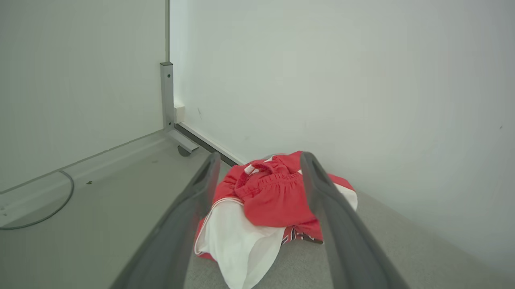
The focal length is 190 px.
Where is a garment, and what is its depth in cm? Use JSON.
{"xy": [260, 217], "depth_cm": 27.6}
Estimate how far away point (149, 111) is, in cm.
76.7
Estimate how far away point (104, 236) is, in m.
0.57
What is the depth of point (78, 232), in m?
0.56
